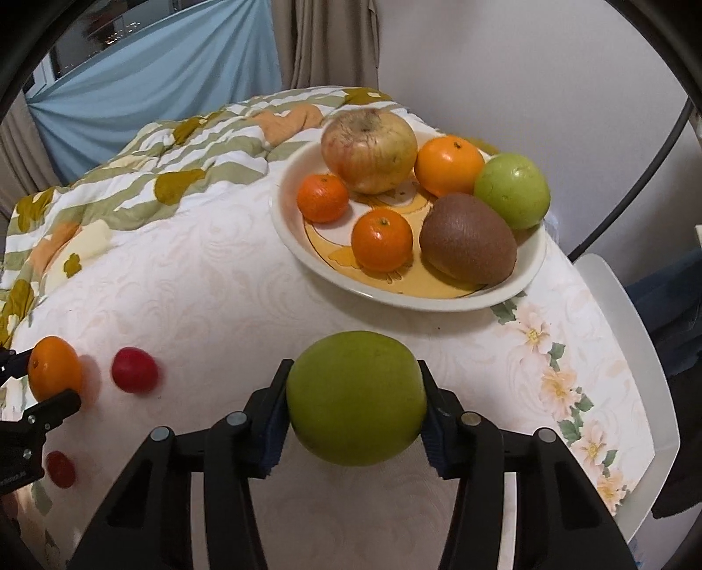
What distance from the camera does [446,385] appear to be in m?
0.137

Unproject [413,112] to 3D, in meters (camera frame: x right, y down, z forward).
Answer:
(0.255, -0.764, 0.884)

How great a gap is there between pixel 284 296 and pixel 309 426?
3.95 inches

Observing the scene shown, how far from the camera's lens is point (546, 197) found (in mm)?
133

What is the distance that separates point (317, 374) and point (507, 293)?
0.107m

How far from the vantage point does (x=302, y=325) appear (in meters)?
0.156

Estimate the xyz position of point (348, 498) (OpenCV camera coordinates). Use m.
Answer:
(-0.002, 0.099, 0.107)

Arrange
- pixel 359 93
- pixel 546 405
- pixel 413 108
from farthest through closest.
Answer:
pixel 413 108, pixel 359 93, pixel 546 405

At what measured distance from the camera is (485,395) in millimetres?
133

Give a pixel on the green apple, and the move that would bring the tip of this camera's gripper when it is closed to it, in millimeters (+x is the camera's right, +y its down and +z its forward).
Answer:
(356, 397), offset (0, -7, -52)

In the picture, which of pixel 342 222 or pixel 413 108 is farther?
pixel 413 108

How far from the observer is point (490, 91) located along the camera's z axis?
0.526 m

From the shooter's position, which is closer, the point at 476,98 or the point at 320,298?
the point at 320,298

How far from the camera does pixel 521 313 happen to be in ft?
0.518

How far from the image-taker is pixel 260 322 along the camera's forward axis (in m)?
0.156

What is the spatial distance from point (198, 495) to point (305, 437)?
9.5 cm

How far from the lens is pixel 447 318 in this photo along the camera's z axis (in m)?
0.157

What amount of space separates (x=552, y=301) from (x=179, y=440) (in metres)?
0.230
